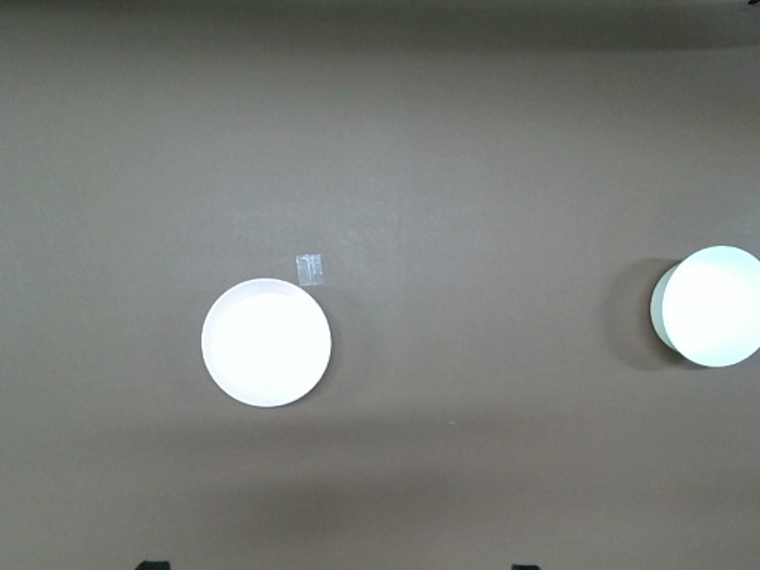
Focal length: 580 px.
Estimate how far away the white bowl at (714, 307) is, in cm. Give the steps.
Actual size ≈ 11.6 cm
Edges: (675, 265), (758, 348)
Apparent size = sqrt((758 - 675)^2 + (348 - 265)^2) = 117 px
Depth = focal length * actual size / apparent size = 580 * 11.6 / 117 = 57.5 cm
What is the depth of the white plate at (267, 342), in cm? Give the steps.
Actual size ≈ 12.3 cm
Edges: (202, 343), (331, 343)
Apparent size = 331 - 202 = 129 px
Depth = focal length * actual size / apparent size = 580 * 12.3 / 129 = 55.3 cm
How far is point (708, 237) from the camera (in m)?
0.593
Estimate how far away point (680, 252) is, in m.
0.592
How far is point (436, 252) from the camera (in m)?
0.576
